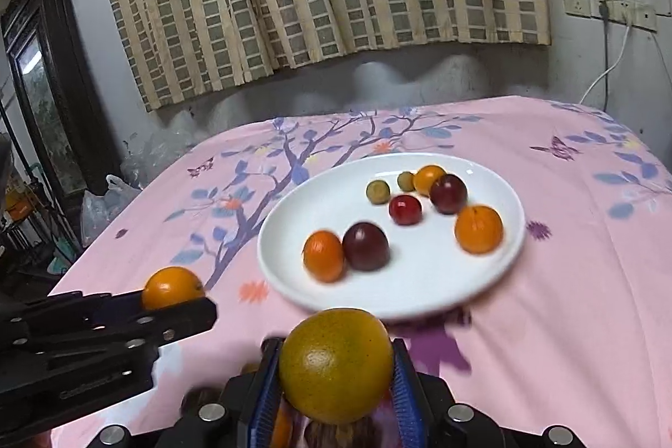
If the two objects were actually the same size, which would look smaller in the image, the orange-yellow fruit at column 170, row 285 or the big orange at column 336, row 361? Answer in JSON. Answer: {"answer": "the orange-yellow fruit"}
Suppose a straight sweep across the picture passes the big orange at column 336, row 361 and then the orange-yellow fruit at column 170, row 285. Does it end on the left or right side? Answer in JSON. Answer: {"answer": "left"}
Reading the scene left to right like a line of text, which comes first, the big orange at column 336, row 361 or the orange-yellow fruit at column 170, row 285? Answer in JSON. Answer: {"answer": "the orange-yellow fruit"}
